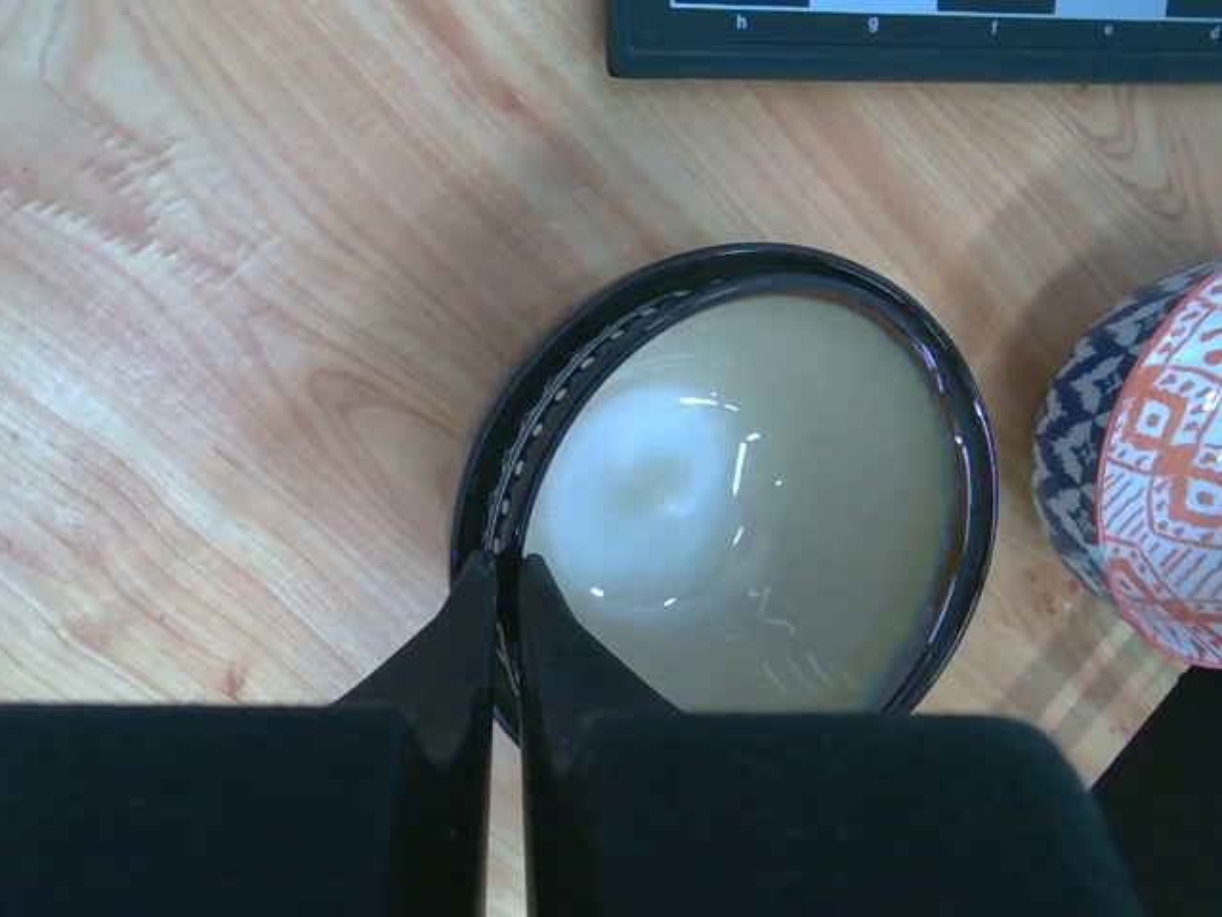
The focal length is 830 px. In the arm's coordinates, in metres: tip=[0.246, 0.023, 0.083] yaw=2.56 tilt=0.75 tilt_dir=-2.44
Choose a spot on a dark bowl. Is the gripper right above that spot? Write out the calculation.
Dark bowl: pixel (701, 277)
Where the gripper would land: (440, 490)
Error right in the picture ≈ 0.037 m
Error up in the picture ≈ 0.053 m
Picture right, in the arm's axes = (cos(yaw), sin(yaw)) = (cos(2.56), sin(2.56)) = (-0.836, 0.549)
Picture up, in the arm's axes = (-sin(yaw), cos(yaw)) = (-0.549, -0.836)
Move = error right × picture right + error up × picture up = 0.037 × (-0.836, 0.549) + 0.053 × (-0.549, -0.836) = (-0.060, -0.024) m
Target = tip + move = (0.246, 0.023) + (-0.060, -0.024) = (0.186, -0.001) m
Distance to move = √((-0.060)² + (-0.024)²) = 0.065 m
Lined up (within 0.02 m)? 0.065 ≥ 0.02, so no
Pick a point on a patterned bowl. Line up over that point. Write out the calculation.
Patterned bowl: pixel (1167, 428)
Where the gripper would land: (440, 490)
Error right in the picture ≈ 0.234 m
Error up in the picture ≈ 0.015 m
Picture right, in the arm's axes = (cos(yaw), sin(yaw)) = (cos(2.56), sin(2.56)) = (-0.836, 0.549)
Picture up, in the arm's axes = (-sin(yaw), cos(yaw)) = (-0.549, -0.836)
Move = error right × picture right + error up × picture up = 0.234 × (-0.836, 0.549) + 0.015 × (-0.549, -0.836) = (-0.204, 0.116) m
Target = tip + move = (0.246, 0.023) + (-0.204, 0.116) = (0.042, 0.139) m
Distance to move = √((-0.204)² + 0.116²) = 0.235 m
Lined up to begin with (within 0.02 m)? 0.235 ≥ 0.02, so no
